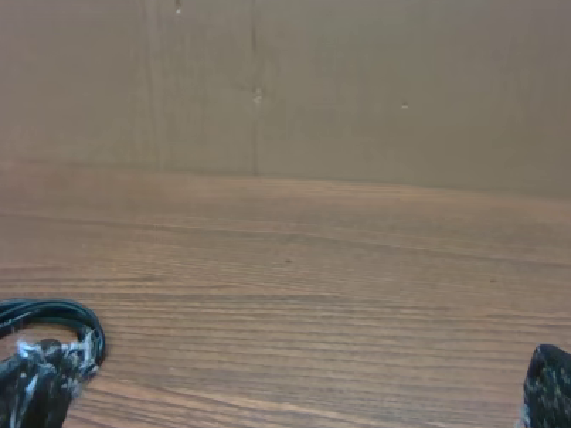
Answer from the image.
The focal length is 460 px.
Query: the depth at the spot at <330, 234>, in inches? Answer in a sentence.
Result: The z-distance from the camera to the spot at <330, 234> is 19.8in.
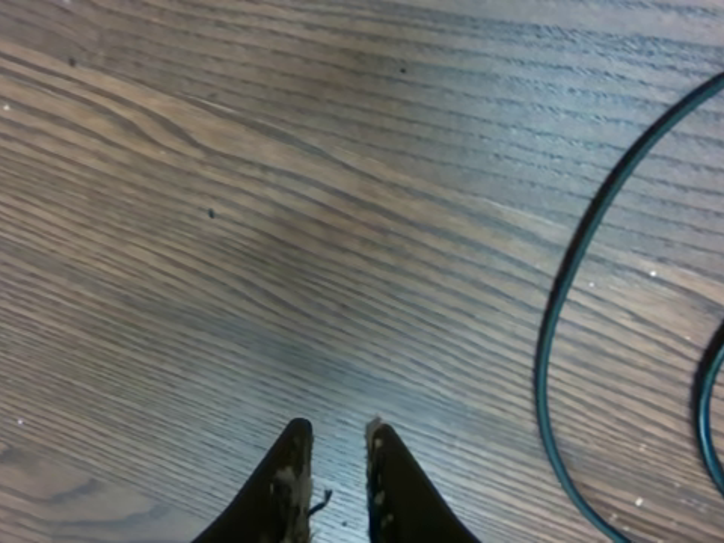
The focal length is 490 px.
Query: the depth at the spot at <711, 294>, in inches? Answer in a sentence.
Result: The z-distance from the camera to the spot at <711, 294> is 6.5in.
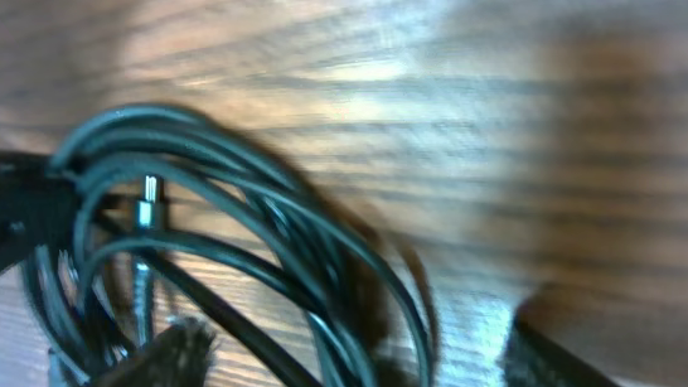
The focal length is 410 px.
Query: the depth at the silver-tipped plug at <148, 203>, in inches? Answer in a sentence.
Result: The z-distance from the camera to the silver-tipped plug at <148, 203> is 4.8in.
